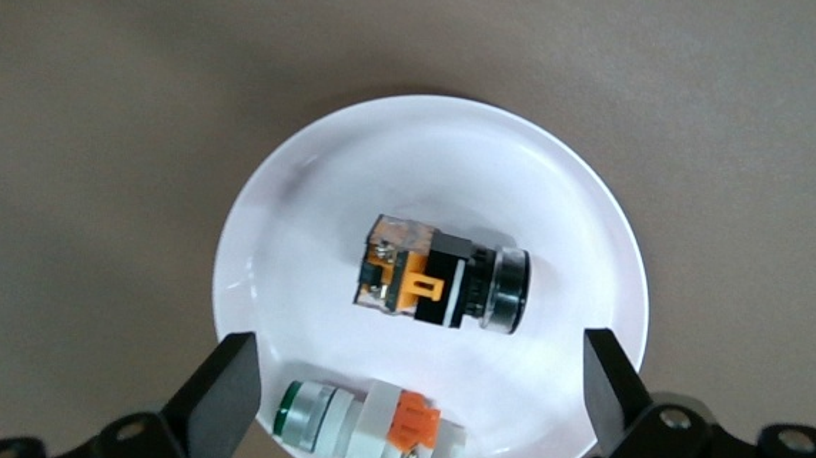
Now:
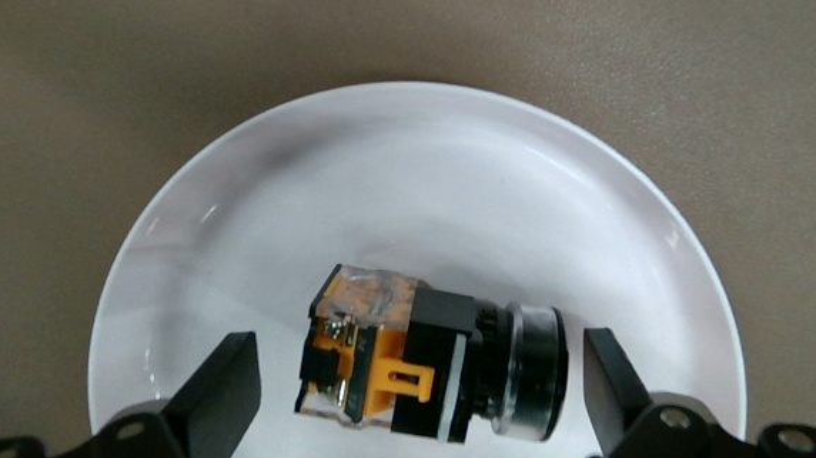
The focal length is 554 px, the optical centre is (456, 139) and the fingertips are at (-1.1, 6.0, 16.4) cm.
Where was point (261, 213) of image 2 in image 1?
[329, 177]
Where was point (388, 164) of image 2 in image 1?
[418, 149]
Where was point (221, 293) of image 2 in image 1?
[299, 230]
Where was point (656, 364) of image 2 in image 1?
[589, 291]
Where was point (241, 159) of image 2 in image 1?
[319, 141]
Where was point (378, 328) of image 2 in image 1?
[409, 252]
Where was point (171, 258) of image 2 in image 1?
[268, 205]
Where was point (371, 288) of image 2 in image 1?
[403, 230]
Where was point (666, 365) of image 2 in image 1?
[597, 294]
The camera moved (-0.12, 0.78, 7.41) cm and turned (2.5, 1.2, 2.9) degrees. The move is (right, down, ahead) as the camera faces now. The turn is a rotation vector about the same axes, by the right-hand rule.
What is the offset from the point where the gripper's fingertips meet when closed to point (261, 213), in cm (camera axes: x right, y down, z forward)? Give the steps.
Same point in image 1: (329, 177)
Lens distortion: small
Without the rotation = (329, 177) rotated by (-2.5, -1.2, -2.9) degrees = (319, 208)
Shift in x = 319 - 261 = 58 px
Pixels from centre = 319 - 456 = -137 px
Depth = (focal length * move right - pixels from centre * move ahead) / shift = (554 * (-0.12) - (-137) * 7.41) / 58 = (-66.48 - (-1015.17)) / 58 = 948.69 / 58 = 16.4 cm
Right of the camera = (x - centre x) * depth / focal length = (261 - 456) * 16.4 / 554 = -5.8 cm
Down from the camera = (y - centre y) * depth / focal length = (213 - 139) * 16.4 / 554 = 2.2 cm
Offset = (right, down, depth) - fingertips = (-5.8, 2.2, 16.4) - (-1.1, 6.0, 16.4) = (-4.7, -3.8, 0.0) cm
Between the fingers? no
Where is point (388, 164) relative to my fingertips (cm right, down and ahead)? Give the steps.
Same point in image 1: (418, 149)
Lens distortion: small
Without the rotation = (418, 149) rotated by (-2.5, -1.2, -2.9) degrees = (407, 175)
Shift in x = 407 - 388 = 19 px
Pixels from centre = 407 - 456 = -49 px
Depth = (focal length * move right - pixels from centre * move ahead) / shift = (554 * (-0.12) - (-49) * 7.41) / 19 = (-66.48 - (-363.09)) / 19 = 296.61 / 19 = 15.6 cm
Right of the camera = (x - centre x) * depth / focal length = (388 - 456) * 15.6 / 554 = -1.9 cm
Down from the camera = (y - centre y) * depth / focal length = (164 - 139) * 15.6 / 554 = 0.7 cm
Offset = (right, down, depth) - fingertips = (-1.9, 0.7, 15.6) - (-1.1, 6.0, 16.4) = (-0.8, -5.3, -0.8) cm
Between the fingers? no
